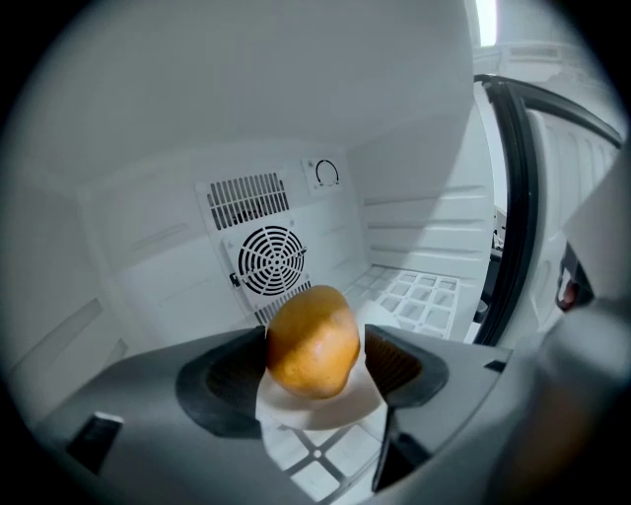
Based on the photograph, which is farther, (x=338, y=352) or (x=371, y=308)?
(x=371, y=308)

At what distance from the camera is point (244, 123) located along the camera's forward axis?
0.10 metres

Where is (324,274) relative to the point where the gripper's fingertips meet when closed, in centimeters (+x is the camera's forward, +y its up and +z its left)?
(11.3, 2.0, -0.4)

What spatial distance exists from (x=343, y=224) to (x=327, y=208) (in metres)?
0.04

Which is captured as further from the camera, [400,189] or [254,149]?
[400,189]

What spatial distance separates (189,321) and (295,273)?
129 mm

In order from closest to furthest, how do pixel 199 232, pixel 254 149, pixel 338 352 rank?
1. pixel 338 352
2. pixel 199 232
3. pixel 254 149

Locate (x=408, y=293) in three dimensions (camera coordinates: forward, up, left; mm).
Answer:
(178, -55, -123)

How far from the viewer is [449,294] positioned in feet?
0.49

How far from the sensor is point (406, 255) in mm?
220

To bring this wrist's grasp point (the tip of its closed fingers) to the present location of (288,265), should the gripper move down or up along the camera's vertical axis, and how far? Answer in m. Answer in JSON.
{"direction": "up", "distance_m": 0.038}

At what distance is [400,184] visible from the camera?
0.18 m

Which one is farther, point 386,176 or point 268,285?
point 386,176

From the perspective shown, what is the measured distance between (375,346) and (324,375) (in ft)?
0.10

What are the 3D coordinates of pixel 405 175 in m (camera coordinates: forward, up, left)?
(0.173, 0.107, -0.122)

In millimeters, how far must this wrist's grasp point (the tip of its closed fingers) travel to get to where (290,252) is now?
93

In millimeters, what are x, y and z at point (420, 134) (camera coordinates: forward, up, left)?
(134, 148, -129)

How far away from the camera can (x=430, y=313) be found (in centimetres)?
13.7

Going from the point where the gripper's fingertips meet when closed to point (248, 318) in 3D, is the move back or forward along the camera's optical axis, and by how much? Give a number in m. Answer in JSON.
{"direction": "forward", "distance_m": 0.045}

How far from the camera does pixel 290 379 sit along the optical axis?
0.07 metres

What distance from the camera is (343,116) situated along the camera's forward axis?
4.94 inches

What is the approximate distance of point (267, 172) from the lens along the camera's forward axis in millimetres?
154

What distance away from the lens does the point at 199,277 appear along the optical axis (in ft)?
0.40

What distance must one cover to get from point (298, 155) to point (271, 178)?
2.12 inches

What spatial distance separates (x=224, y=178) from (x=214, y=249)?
72 millimetres

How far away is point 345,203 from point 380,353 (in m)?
0.22

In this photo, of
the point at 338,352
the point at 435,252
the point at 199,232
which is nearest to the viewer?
the point at 338,352
